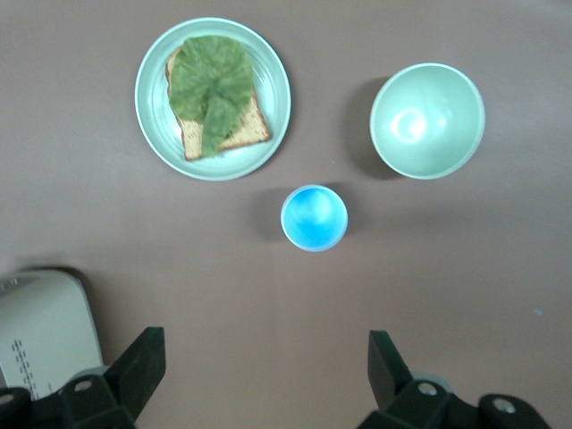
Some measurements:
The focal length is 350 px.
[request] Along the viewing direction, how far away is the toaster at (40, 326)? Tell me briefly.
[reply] Estimated at 0.407 m.
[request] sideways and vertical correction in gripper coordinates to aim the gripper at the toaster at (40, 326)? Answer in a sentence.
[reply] Move 0.284 m to the left and 0.087 m down.
